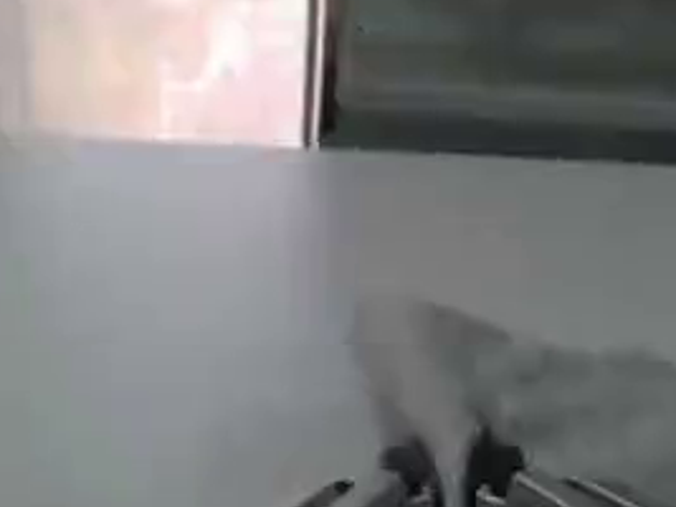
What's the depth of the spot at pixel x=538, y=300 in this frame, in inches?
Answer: About 15 inches.
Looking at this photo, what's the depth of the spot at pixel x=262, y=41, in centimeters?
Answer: About 167 centimeters.
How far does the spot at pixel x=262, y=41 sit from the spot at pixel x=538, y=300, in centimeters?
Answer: About 137 centimeters.
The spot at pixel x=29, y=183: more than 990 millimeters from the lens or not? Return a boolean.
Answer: False
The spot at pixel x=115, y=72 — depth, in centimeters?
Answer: About 171 centimeters.
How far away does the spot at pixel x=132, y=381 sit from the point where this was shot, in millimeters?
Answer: About 308 millimeters.
